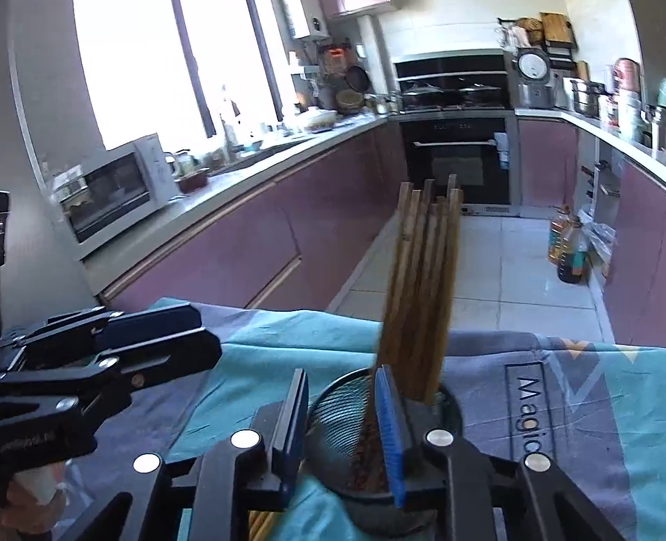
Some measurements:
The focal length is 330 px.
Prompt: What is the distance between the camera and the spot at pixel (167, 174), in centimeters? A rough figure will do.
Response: I'd say 90 cm.

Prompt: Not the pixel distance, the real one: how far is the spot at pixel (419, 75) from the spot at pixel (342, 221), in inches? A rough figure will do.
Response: Somewhere around 59 in.

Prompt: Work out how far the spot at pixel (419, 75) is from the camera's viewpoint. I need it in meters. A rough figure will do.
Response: The depth is 2.12 m.

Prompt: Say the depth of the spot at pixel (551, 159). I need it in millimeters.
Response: I'd estimate 1692 mm.

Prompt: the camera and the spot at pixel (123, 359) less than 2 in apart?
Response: No.

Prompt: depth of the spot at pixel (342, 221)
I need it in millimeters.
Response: Estimated at 1595 mm.

